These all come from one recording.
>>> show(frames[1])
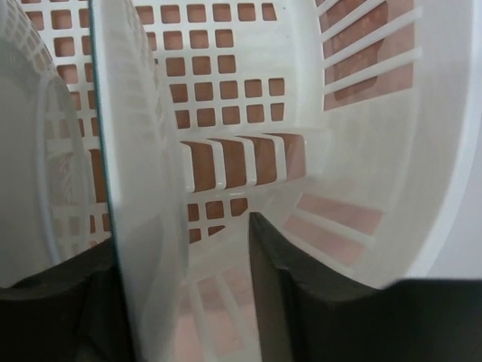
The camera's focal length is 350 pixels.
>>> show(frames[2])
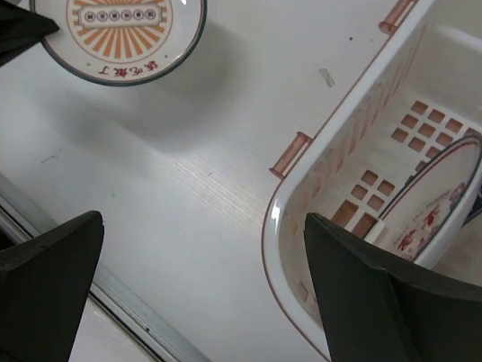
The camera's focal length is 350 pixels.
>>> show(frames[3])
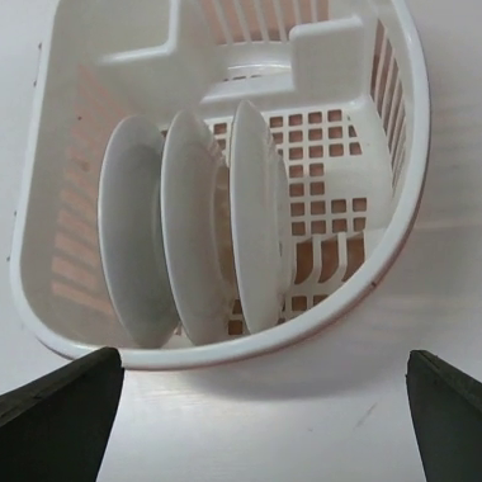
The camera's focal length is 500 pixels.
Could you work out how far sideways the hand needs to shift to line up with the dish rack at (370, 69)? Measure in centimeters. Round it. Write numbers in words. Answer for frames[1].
right: eleven centimetres
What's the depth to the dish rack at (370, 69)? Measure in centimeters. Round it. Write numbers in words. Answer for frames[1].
twenty-three centimetres
